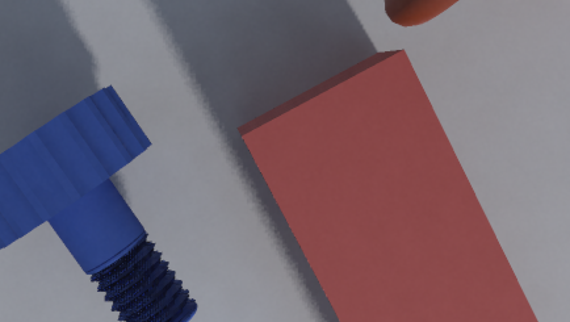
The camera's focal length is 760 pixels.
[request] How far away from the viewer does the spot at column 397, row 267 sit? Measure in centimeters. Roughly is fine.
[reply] Approx. 20 centimeters
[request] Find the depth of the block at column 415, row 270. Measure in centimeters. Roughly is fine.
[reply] Approx. 20 centimeters
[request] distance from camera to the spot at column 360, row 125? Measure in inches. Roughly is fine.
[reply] Approx. 8 inches
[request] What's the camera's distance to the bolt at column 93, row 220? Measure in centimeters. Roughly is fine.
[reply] Approx. 19 centimeters
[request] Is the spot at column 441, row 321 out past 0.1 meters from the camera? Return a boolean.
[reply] True
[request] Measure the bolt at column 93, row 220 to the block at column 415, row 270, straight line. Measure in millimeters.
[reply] Approx. 84 millimeters
